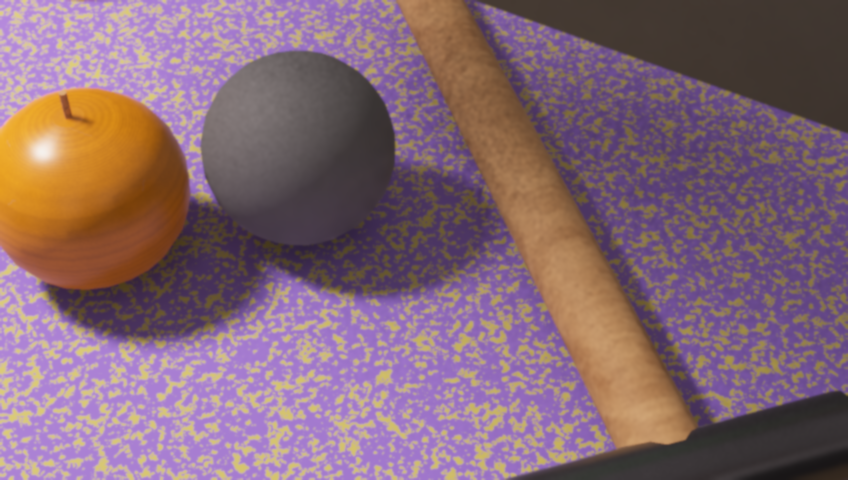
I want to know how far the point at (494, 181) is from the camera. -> About 19.3 inches.
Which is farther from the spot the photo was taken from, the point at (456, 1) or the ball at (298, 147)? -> The point at (456, 1) is further away.
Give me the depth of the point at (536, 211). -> It's 18.5 inches away.
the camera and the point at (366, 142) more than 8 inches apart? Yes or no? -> yes
